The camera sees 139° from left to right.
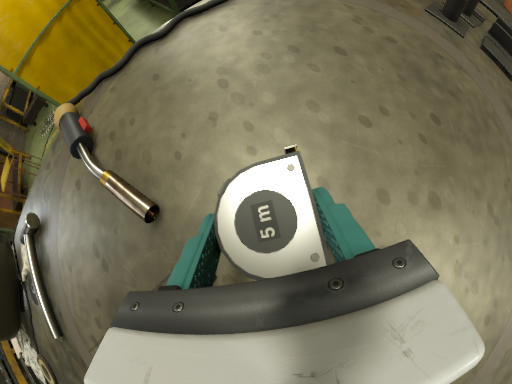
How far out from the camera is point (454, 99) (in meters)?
0.170

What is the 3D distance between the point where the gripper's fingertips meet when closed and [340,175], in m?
0.083

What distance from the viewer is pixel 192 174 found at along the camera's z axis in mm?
212

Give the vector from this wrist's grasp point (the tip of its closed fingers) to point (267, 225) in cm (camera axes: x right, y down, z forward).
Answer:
(0.0, 0.5, -2.4)

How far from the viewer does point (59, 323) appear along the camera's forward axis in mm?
227

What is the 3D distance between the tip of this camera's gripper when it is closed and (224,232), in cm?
3.5

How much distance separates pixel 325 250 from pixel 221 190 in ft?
0.270

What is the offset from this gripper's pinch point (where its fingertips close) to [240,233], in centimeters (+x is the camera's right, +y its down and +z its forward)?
(-1.7, 1.1, -2.2)

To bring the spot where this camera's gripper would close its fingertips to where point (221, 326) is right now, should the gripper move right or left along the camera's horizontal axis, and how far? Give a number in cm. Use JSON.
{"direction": "left", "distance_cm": 1.7}

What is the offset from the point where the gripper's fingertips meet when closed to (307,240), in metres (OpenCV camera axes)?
(0.023, 0.014, -0.030)

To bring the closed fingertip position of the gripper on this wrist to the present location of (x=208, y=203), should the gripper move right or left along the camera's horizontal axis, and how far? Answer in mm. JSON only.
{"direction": "left", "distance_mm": 54}

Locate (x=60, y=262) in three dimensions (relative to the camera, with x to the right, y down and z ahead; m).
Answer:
(-0.332, 0.120, 0.235)

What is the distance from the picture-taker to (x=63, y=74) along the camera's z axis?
91.7 centimetres

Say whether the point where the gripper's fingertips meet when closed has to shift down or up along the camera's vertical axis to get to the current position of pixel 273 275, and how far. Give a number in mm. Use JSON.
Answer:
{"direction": "down", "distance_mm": 36}

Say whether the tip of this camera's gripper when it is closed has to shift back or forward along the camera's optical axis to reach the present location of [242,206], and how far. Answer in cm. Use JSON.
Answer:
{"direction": "back", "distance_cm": 1.9}

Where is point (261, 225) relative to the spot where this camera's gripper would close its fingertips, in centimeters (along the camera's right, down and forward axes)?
(-0.4, 0.5, -2.3)

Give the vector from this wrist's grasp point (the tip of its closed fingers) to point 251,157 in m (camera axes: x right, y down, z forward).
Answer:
(-0.012, -0.049, 0.051)

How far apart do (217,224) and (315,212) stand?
6.4 centimetres

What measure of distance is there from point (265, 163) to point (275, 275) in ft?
0.238

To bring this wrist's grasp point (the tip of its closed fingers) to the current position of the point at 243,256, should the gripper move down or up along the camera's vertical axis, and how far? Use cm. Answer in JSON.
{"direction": "down", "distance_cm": 2.5}
